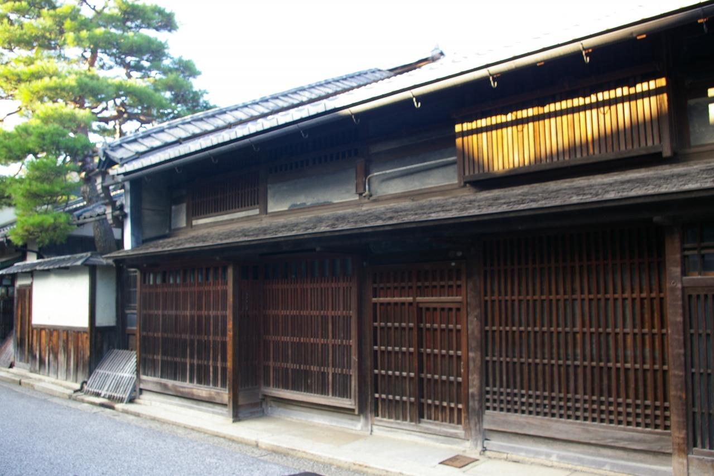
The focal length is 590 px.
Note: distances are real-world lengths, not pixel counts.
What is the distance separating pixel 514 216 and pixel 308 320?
16.2 ft

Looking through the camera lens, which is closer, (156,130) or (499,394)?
(499,394)

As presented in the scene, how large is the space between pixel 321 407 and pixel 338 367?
3.04 ft

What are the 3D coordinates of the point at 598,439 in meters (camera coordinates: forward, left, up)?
(6.99, -2.87, -2.39)

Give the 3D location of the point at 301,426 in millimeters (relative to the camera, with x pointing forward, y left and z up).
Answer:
(10305, 972, -3301)

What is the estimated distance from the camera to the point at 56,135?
15.7 metres

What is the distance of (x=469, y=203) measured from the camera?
7.75 meters

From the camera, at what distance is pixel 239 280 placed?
11352 mm

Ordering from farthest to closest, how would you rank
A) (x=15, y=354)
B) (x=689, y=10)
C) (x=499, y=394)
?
(x=15, y=354), (x=499, y=394), (x=689, y=10)

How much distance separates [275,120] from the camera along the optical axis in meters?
10.3

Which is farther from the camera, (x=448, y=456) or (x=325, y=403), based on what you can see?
(x=325, y=403)

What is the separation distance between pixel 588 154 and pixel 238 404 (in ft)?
24.7

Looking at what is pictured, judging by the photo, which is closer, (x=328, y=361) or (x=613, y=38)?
(x=613, y=38)

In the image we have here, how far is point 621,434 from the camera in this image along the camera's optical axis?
6.82m

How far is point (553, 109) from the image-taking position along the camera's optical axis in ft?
25.5

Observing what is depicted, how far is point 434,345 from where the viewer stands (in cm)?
880

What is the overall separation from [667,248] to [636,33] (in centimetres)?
237

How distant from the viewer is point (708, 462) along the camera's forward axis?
607 cm

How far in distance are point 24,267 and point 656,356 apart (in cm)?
1669

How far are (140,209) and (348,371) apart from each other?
7129 millimetres

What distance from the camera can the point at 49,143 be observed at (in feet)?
51.1

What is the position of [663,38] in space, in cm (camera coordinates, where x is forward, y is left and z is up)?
(677, -352, 230)

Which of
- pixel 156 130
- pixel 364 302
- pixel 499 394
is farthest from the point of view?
pixel 156 130
